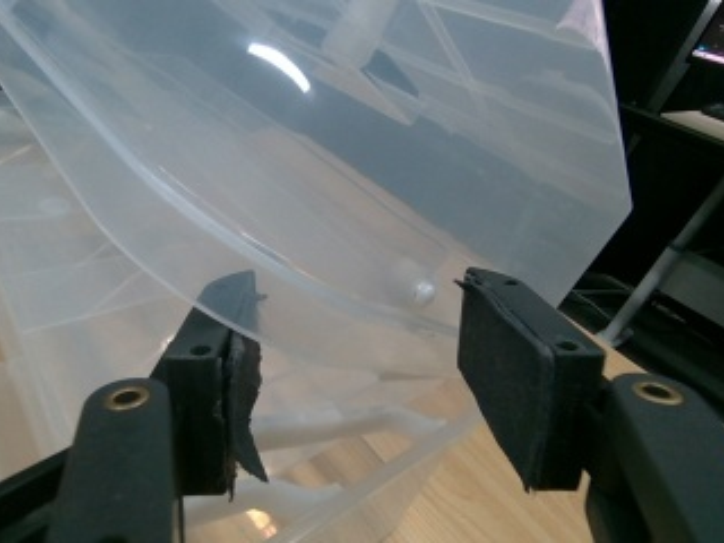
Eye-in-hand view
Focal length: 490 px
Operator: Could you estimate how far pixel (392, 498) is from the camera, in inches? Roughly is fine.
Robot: 9 inches
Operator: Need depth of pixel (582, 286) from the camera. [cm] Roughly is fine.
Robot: 193 centimeters
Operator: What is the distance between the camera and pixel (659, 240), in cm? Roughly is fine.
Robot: 185 centimeters
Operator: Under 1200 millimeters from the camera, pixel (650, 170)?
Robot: no
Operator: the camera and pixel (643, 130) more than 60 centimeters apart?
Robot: yes
